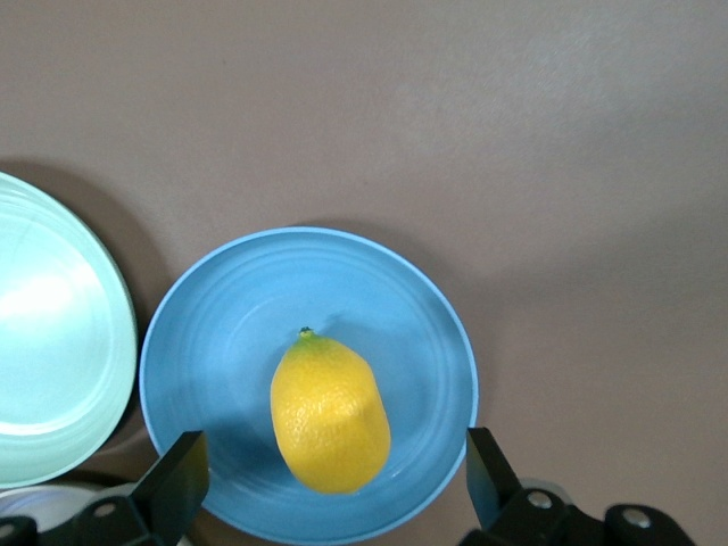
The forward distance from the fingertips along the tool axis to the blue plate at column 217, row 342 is eleven centimetres.
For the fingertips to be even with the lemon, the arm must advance five centimetres.
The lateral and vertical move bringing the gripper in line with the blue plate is eight centimetres to the left and one centimetre up.
